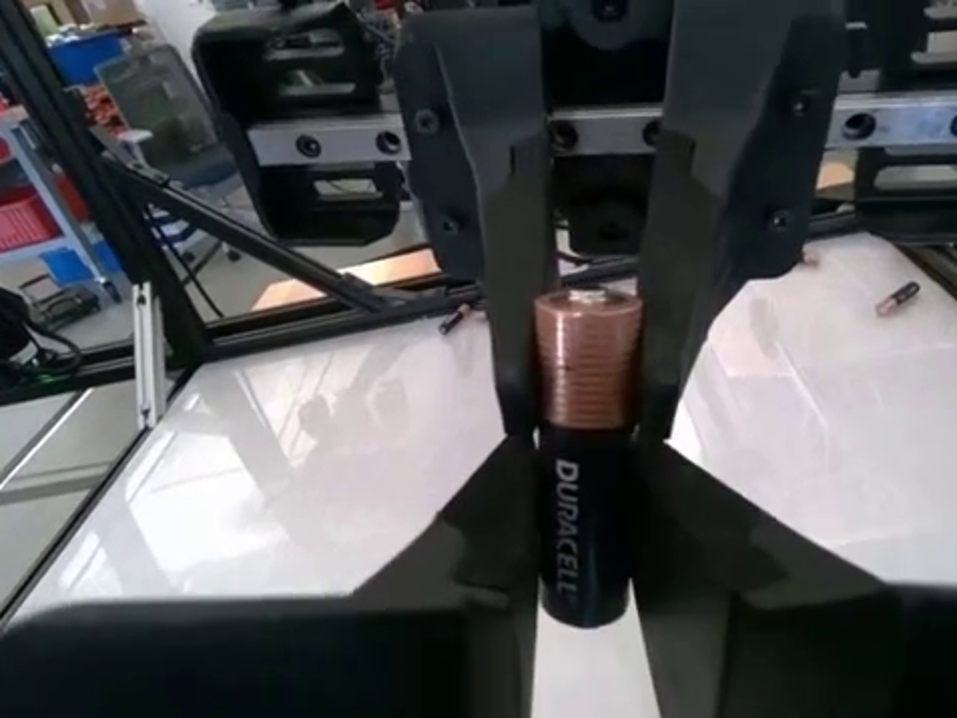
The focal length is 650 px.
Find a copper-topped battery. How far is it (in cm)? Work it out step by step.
Pixel: (586, 319)
Opposite edges: (588, 291), (588, 428)
Span in the image = 428 - 291 = 137 px
Real span: about 1.8 cm
Distance from the camera = focal length * real span / span in the image = 650 * 1.8 / 137 = 8.5 cm
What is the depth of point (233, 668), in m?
0.035
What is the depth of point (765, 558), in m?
0.064
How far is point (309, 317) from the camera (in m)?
0.735
